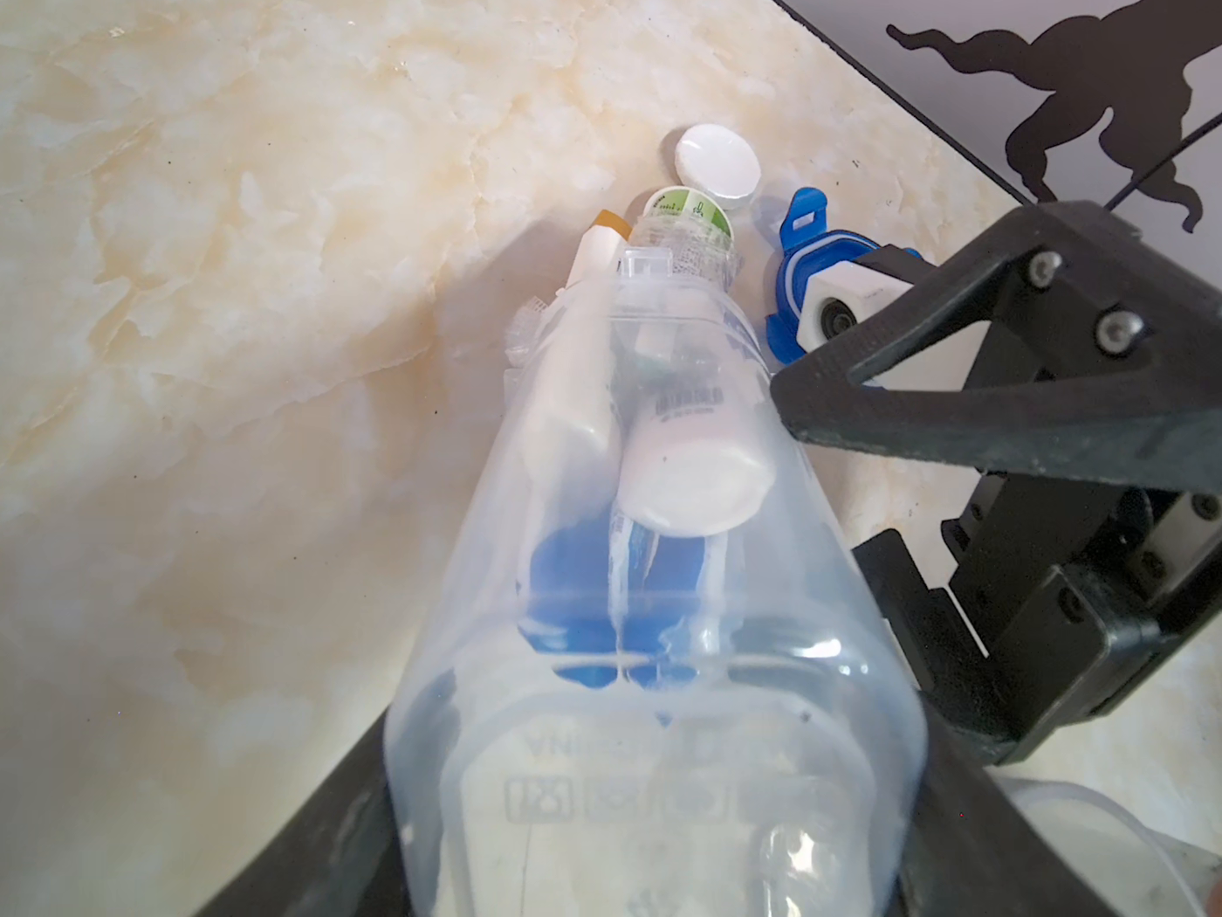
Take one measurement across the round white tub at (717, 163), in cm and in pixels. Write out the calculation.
Actual size ≈ 4.9 cm
Endpoints: (678, 139), (757, 188)
Size in pixels = √((757 − 678)² + (188 − 139)²) = 93 px
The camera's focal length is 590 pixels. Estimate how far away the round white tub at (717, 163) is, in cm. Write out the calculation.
Depth = focal length × actual size ÷ size in pixels = 590 × 4.9 ÷ 93 = 31.1 cm
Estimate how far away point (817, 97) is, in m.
0.372
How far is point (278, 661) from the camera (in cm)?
17.5
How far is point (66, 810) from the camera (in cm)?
15.0
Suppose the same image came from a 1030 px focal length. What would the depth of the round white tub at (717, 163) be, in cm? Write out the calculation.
Depth = focal length × actual size ÷ size in pixels = 1030 × 4.9 ÷ 93 = 54.3 cm
